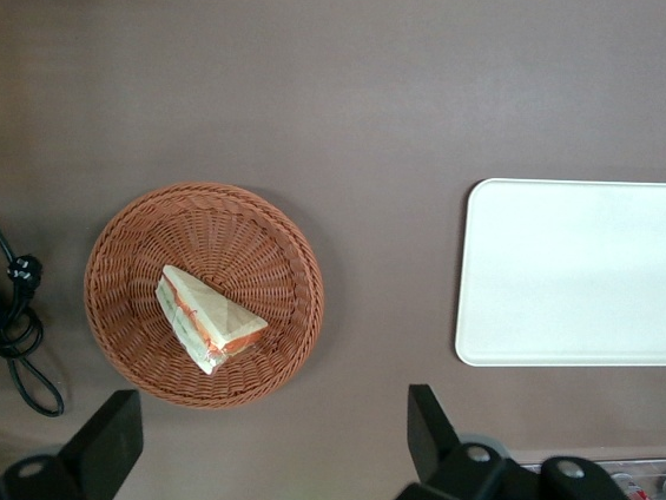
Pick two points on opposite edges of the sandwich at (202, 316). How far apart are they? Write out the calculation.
Physical size ≈ 7.8 cm
Edges: (184, 347), (217, 293)
Size in the image = √((217 − 184)² + (347 − 293)²) = 63 px
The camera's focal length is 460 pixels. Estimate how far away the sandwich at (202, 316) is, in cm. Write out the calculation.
Distance from the camera = focal length × physical size ÷ size in the image = 460 × 7.8 ÷ 63 = 57.0 cm
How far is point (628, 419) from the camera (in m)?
0.69
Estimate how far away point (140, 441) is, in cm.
14.6
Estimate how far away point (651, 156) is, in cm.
61.0
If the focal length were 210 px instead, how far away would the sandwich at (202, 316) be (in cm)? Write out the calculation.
Distance from the camera = focal length × physical size ÷ size in the image = 210 × 7.8 ÷ 63 = 26.0 cm
